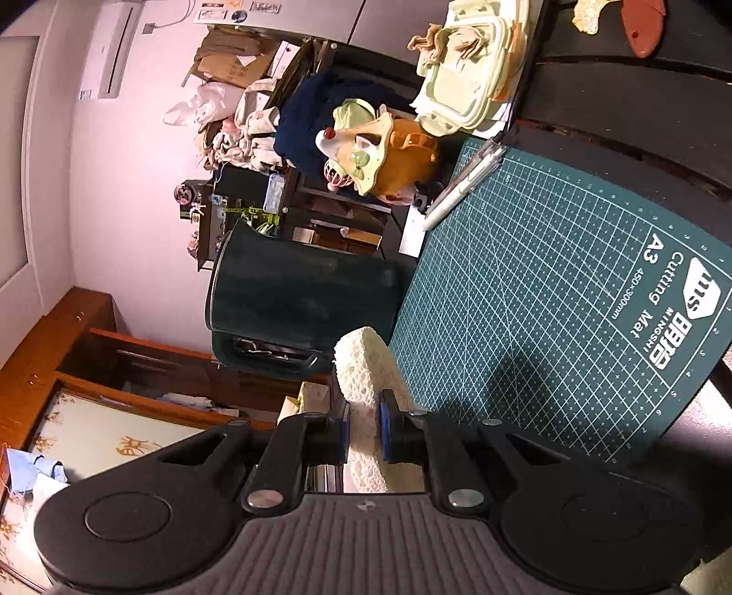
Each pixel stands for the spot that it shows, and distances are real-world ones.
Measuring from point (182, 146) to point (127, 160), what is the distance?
1.619 ft

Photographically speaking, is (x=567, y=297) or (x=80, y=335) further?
(x=80, y=335)

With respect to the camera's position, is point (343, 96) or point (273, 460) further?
point (343, 96)

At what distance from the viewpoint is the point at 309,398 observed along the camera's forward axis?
2.191ft

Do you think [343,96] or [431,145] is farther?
[343,96]

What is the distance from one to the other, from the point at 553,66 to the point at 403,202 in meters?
0.242

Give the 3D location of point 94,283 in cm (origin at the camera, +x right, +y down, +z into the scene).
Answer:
(-249.4, -32.4, 234.9)

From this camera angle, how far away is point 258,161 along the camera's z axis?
1592 millimetres

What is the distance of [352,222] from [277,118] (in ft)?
2.607

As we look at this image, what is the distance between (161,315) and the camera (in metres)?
2.609

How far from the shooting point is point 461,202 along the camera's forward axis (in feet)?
0.972

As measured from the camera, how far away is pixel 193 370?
102.89 inches

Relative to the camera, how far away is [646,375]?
0.105m

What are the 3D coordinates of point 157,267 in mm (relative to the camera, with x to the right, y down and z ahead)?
(-1691, -422, 2339)

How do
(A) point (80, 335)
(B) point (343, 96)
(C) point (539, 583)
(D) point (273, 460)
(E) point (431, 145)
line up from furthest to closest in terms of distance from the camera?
(A) point (80, 335) > (B) point (343, 96) > (E) point (431, 145) > (D) point (273, 460) > (C) point (539, 583)

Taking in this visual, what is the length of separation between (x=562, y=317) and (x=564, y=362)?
0.024 meters

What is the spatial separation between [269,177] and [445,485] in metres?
1.879

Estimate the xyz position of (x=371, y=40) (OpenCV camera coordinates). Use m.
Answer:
(0.018, -1.344, 1.228)

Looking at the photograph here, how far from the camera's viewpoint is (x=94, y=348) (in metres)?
2.130

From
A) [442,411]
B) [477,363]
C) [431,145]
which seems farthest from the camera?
[431,145]

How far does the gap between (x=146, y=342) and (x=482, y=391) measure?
2691 millimetres

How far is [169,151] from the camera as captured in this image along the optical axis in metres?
1.830

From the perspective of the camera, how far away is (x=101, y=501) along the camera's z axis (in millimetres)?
42
